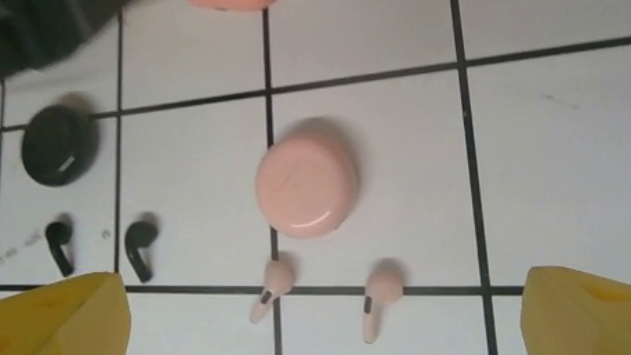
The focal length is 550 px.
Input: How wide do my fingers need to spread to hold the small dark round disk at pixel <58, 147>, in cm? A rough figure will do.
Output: about 4 centimetres
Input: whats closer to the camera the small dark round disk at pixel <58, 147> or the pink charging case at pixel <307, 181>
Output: the pink charging case
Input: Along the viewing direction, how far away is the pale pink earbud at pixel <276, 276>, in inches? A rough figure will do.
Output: about 10 inches
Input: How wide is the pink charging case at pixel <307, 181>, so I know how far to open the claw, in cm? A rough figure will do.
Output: about 5 centimetres
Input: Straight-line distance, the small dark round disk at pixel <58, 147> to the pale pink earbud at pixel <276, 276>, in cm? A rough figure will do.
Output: about 15 centimetres
